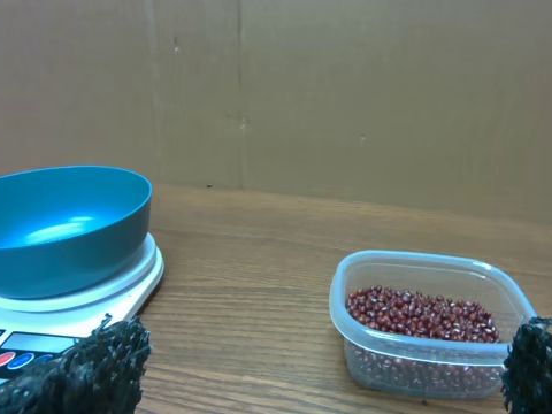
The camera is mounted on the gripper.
**Left or right of the gripper: the white scale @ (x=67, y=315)?
A. left B. right**
A.

**Sideways, where's the blue bowl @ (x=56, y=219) compared to the fingertips?
A. left by 29.7 cm B. right by 29.7 cm**
A.

**Quick check: fingertips to the white scale, along the approach axis, how far?
A. 35.2 cm B. 17.2 cm C. 8.4 cm D. 72.1 cm**
B.

